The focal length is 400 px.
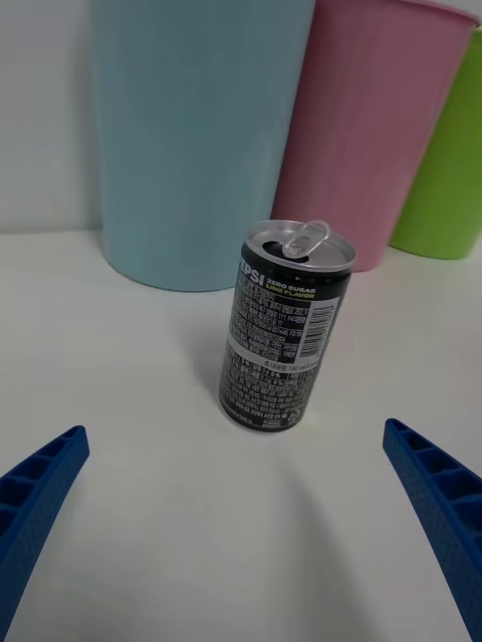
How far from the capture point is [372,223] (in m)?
0.384

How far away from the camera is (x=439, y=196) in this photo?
0.443m

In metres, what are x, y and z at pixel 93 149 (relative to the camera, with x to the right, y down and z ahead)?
(-0.139, -0.166, 0.375)

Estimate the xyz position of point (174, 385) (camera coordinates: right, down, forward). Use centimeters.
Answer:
(-4.0, 3.8, 23.9)

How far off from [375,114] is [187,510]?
0.326 meters

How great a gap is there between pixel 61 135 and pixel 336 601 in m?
0.400

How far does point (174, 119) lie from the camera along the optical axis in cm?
25.9

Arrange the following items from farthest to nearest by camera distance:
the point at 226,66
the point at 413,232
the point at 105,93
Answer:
the point at 413,232, the point at 105,93, the point at 226,66

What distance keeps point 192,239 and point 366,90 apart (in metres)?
0.185

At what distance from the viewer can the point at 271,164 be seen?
305mm

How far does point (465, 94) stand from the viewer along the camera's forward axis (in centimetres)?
38.9

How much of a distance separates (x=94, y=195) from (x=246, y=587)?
37.2 cm

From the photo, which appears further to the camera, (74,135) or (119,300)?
(74,135)

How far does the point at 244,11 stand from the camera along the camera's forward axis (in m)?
0.228

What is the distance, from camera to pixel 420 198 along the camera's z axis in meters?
0.450

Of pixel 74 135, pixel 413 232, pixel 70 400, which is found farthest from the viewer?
pixel 413 232

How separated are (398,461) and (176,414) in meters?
0.121

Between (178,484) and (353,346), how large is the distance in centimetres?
17.3

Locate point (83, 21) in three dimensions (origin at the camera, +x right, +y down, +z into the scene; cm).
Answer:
(-12.7, -24.6, 31.9)

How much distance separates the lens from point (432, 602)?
154mm

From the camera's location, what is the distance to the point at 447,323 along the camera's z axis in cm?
35.0

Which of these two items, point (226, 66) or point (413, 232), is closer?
point (226, 66)

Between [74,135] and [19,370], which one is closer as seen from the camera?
[19,370]
